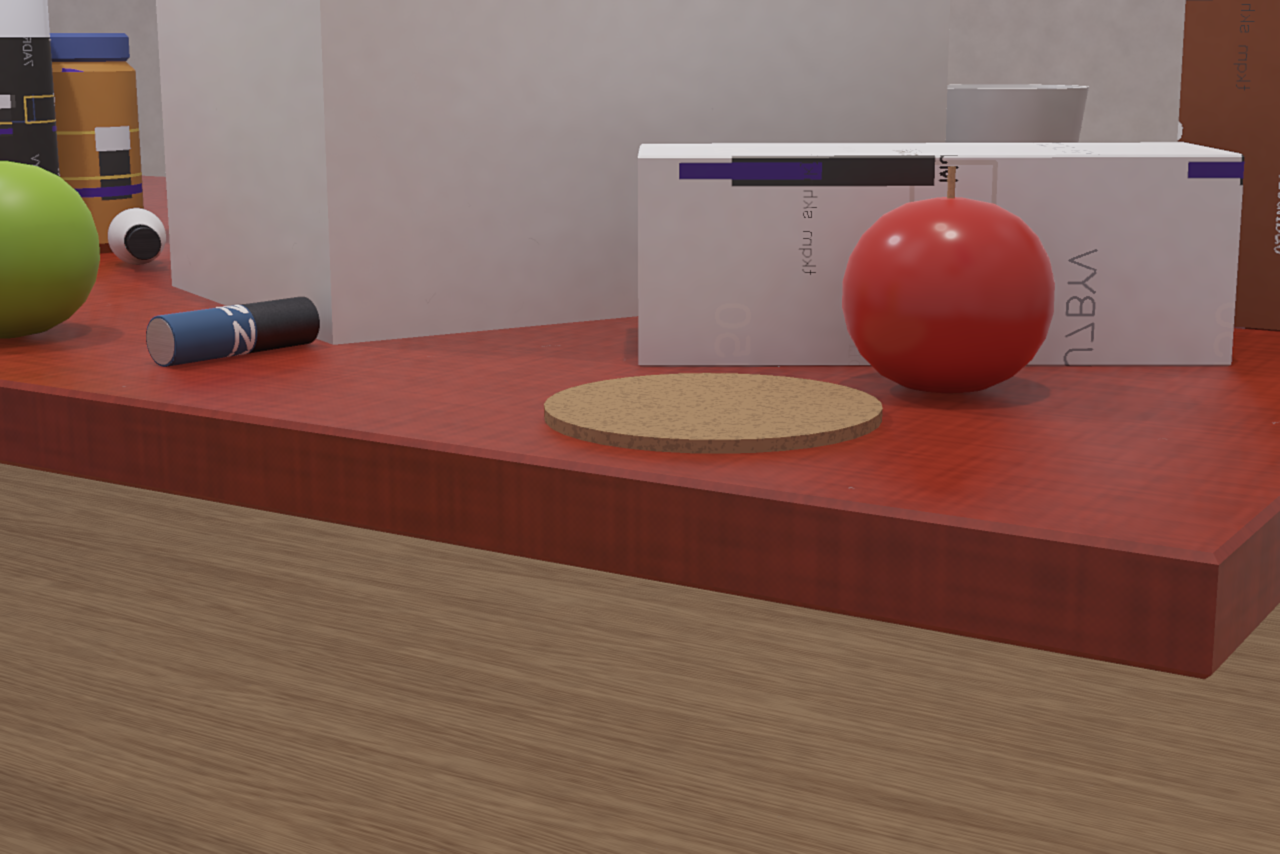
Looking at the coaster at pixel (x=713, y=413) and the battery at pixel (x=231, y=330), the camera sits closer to the coaster.
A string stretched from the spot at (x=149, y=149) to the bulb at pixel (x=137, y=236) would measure 3.75 meters.
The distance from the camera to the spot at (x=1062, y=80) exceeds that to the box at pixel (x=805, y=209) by 3.31 meters.
